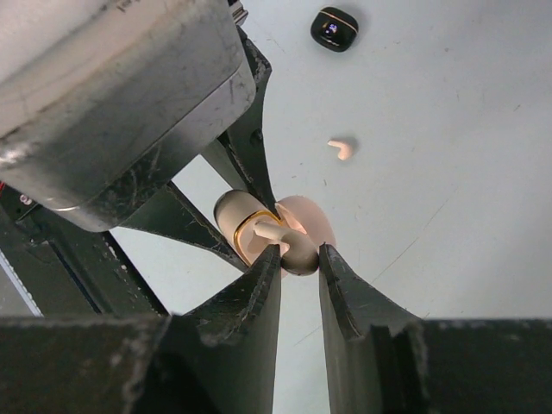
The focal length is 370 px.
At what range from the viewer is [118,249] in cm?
47.0

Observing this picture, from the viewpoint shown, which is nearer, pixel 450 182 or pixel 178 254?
pixel 450 182

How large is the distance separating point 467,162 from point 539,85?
0.121 metres

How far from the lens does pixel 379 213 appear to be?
1.375 feet

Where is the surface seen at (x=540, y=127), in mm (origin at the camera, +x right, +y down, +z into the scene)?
(299, -90, 396)

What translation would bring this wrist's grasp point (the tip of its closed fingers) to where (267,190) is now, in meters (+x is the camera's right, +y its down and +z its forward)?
(-0.014, -0.026, 0.029)

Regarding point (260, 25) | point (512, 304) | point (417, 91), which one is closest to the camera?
point (512, 304)

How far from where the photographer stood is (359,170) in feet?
1.403

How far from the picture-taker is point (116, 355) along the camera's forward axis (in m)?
0.033

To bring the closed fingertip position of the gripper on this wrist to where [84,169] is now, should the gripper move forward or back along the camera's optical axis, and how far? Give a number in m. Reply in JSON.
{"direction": "back", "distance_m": 0.093}

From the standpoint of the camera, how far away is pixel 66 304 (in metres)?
0.470

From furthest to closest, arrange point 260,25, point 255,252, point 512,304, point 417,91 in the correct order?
point 260,25 > point 417,91 > point 512,304 > point 255,252

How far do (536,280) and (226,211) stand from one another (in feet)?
1.253

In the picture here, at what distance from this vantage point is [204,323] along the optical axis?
73mm

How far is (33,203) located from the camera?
0.488 meters

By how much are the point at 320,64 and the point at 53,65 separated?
0.437 metres

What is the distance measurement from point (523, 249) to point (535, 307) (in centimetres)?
6.3

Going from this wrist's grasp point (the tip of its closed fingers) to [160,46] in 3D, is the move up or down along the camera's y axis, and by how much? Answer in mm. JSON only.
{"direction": "up", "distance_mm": 40}

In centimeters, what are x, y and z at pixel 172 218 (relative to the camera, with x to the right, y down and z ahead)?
(-4.0, 0.5, 14.7)

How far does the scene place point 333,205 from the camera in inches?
16.90

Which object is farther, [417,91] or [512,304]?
[417,91]

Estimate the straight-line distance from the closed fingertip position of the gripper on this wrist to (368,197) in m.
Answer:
0.292

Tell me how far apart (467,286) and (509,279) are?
0.046 meters

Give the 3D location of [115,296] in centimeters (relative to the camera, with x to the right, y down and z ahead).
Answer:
(-19.4, 10.8, 46.2)

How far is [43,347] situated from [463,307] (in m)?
0.436

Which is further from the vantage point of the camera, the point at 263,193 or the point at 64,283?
the point at 64,283

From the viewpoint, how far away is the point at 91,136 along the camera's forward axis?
0.174ft
